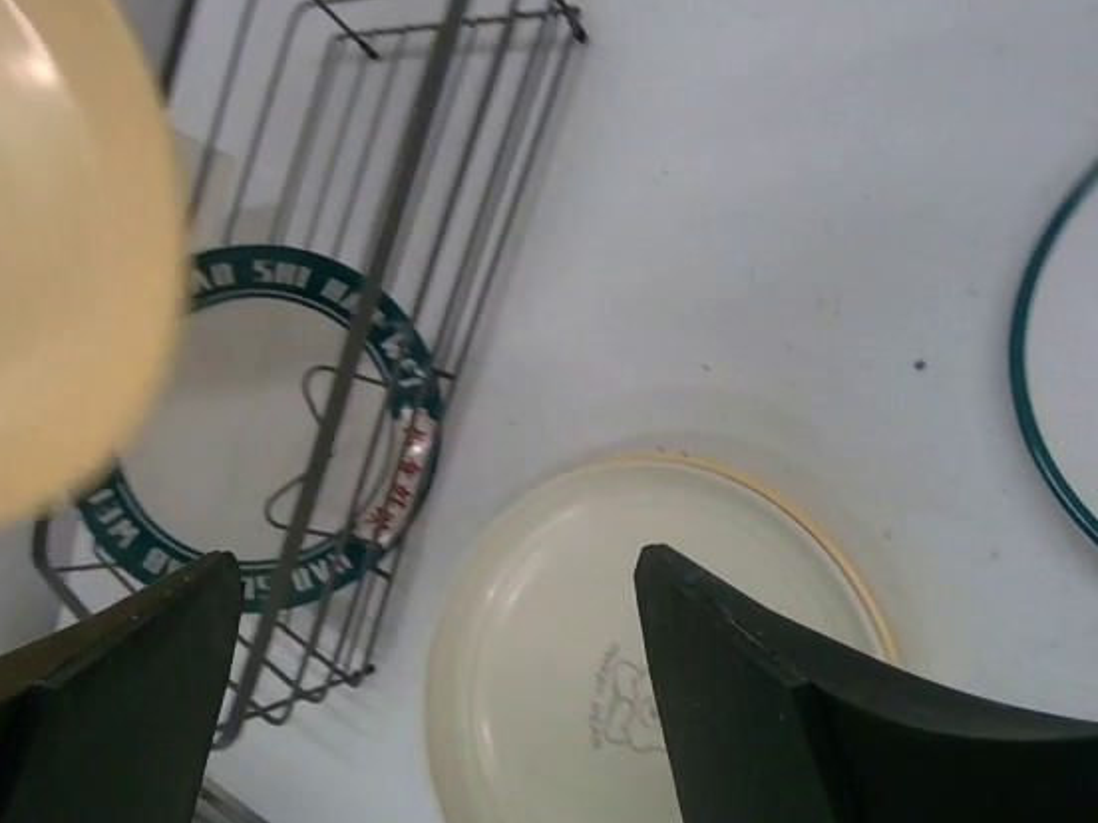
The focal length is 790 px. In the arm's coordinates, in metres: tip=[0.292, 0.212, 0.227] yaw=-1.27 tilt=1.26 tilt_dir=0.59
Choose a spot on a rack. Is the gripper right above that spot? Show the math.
Rack: pixel (494, 90)
Going straight down, the gripper lands at: (806, 622)
Gap right in the image ≈ -0.124 m
Gap up in the image ≈ 0.297 m
Image right, in the arm's axes = (cos(yaw), sin(yaw)) = (cos(-1.27), sin(-1.27)) = (0.296, -0.955)
Image up, in the arm's axes = (-sin(yaw), cos(yaw)) = (0.955, 0.296)
Move = gap right * image right + gap up * image up = -0.124 * (0.296, -0.955) + 0.297 * (0.955, 0.296) = (0.247, 0.206) m
Goal = tip + move = (0.292, 0.212) + (0.247, 0.206) = (0.539, 0.418) m
Length of the move = sqrt(0.247^2 + 0.206^2) = 0.322 m
Lined up (within 0.02 m)? 0.322 >= 0.02, so no
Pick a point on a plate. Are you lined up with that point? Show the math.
Plate: pixel (551, 776)
Going straight down, the gripper lands at: (806, 622)
Gap right in the image ≈ -0.120 m
Gap up in the image ≈ -0.061 m
Image right, in the arm's axes = (cos(yaw), sin(yaw)) = (cos(-1.27), sin(-1.27)) = (0.296, -0.955)
Image up, in the arm's axes = (-sin(yaw), cos(yaw)) = (0.955, 0.296)
Move = gap right * image right + gap up * image up = -0.120 * (0.296, -0.955) + (-0.061) * (0.955, 0.296) = (-0.094, 0.097) m
Goal = tip + move = (0.292, 0.212) + (-0.094, 0.097) = (0.198, 0.309) m
Length of the move = sqrt((-0.094)^2 + 0.097^2) = 0.135 m
Lined up (within 0.02 m)? 0.135 >= 0.02, so no
